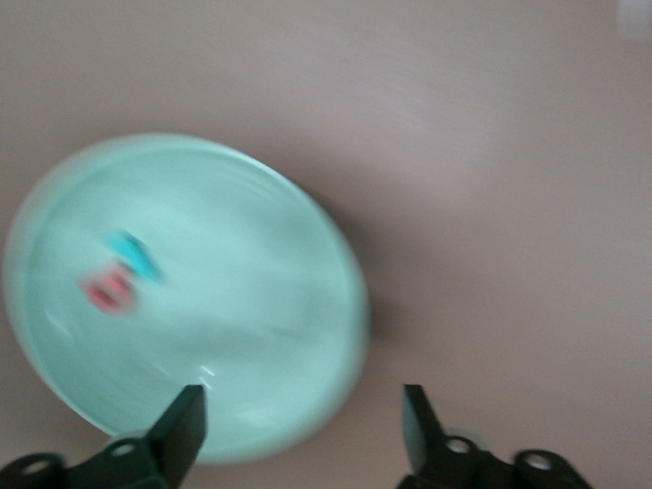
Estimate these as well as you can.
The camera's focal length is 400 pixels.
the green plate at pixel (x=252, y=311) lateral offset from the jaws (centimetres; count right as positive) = -3.8
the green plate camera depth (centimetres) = 24.9
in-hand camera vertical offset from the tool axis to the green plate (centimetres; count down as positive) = -1.5
